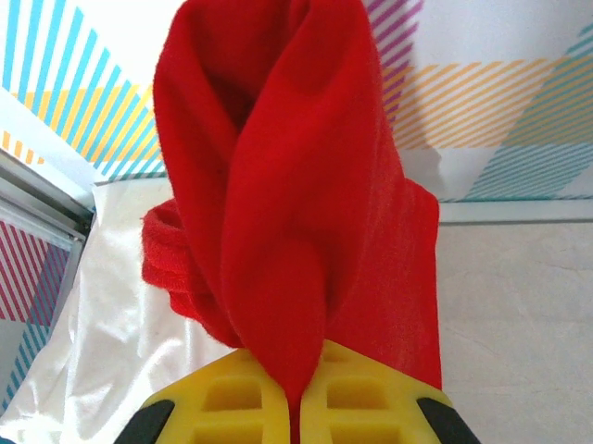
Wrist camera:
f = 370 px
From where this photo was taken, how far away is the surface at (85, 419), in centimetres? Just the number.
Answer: 26.5
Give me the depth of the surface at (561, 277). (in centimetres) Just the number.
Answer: 31.8
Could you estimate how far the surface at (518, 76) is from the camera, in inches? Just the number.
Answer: 8.7
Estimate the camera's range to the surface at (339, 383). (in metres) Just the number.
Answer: 0.070
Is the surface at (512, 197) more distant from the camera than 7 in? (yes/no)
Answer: yes
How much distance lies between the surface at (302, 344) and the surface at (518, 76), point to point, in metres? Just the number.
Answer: 0.232
